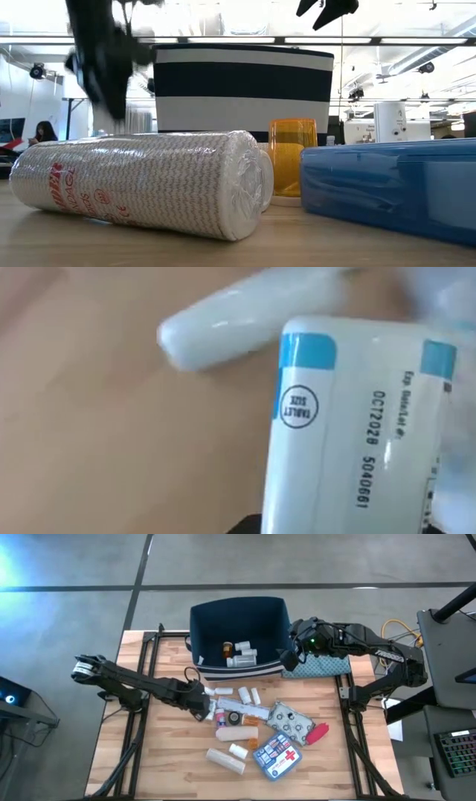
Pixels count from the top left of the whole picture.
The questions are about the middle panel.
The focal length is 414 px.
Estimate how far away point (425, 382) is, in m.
0.08
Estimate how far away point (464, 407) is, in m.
0.17
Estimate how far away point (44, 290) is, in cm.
20.1
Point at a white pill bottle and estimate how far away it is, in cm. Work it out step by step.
Location: (346, 477)
Edges: (263, 496), (429, 514)
Size in pixels = √((429 − 263)² + (514 − 496)²) = 167 px
Physical size ≈ 3.4 cm
Depth = focal length × physical size / size in pixels = 414 × 3.4 / 167 = 8.4 cm
